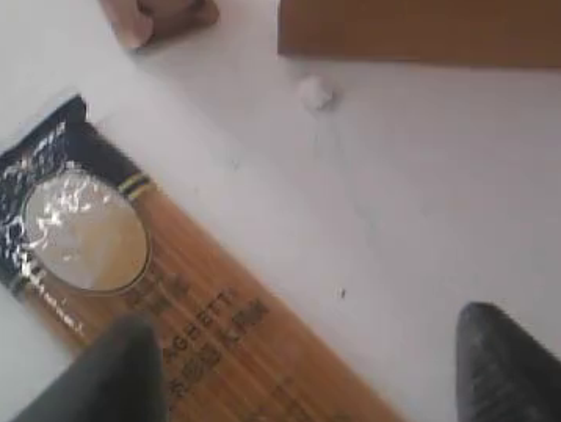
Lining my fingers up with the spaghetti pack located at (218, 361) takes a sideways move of 3.4 cm left.
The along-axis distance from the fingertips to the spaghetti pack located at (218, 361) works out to 21.0 cm.
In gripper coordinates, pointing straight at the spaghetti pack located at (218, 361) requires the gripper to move down.
